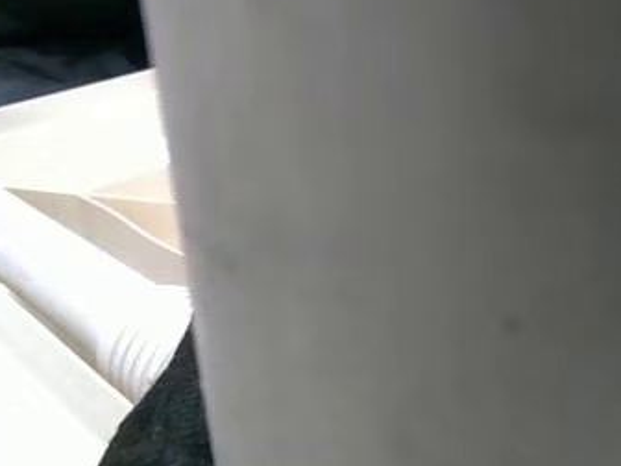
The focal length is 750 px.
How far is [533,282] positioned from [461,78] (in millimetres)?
13

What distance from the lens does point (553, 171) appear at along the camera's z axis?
0.135ft

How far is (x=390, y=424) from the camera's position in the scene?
5.1cm

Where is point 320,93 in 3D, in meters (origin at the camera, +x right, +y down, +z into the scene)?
(0.001, -0.008, 0.044)

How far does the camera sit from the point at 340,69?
4.3cm

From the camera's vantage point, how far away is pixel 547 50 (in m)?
0.039

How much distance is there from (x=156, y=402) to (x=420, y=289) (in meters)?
0.039

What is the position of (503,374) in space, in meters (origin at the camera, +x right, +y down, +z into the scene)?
(0.012, 0.009, 0.047)

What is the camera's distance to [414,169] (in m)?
0.044

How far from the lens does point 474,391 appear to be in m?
0.048

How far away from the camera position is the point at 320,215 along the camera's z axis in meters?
0.048

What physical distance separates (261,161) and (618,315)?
2.4 centimetres

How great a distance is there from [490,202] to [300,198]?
1.2 cm

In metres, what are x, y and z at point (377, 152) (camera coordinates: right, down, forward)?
(0.004, -0.005, 0.044)

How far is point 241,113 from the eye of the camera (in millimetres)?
48

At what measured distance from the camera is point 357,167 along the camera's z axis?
4.5 cm
